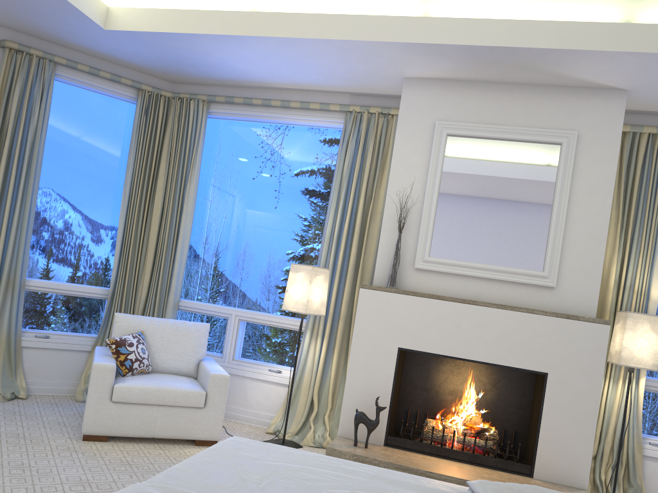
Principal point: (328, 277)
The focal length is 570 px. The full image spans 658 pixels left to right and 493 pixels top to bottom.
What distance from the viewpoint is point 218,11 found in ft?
11.4

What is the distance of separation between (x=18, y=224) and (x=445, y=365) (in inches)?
122

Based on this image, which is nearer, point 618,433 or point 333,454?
point 333,454

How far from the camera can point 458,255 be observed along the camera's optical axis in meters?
3.53

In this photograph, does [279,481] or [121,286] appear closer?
[279,481]

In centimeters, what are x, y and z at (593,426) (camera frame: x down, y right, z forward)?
(84, 149, 321)

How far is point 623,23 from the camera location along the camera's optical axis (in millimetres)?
2923

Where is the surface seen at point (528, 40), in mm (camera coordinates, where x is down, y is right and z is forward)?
(-1263, 1063, 3031)

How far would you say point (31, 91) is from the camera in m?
3.95

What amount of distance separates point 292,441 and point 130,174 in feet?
7.66

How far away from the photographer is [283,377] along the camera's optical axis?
4.14m

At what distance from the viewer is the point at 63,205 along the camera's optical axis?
421 centimetres

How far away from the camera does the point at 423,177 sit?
362 cm

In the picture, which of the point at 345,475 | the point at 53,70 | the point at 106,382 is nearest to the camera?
the point at 345,475

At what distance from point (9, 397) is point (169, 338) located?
1191 mm

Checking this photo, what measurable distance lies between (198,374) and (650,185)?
3163 millimetres

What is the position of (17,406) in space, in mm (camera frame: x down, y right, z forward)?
(850, -2049, 3744)

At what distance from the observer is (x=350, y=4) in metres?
3.35

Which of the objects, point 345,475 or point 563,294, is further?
point 563,294

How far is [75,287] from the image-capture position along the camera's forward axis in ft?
13.8

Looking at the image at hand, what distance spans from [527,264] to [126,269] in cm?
290

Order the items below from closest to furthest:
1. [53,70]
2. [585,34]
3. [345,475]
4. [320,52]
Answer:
[345,475], [585,34], [320,52], [53,70]

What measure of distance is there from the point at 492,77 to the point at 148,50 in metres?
2.30
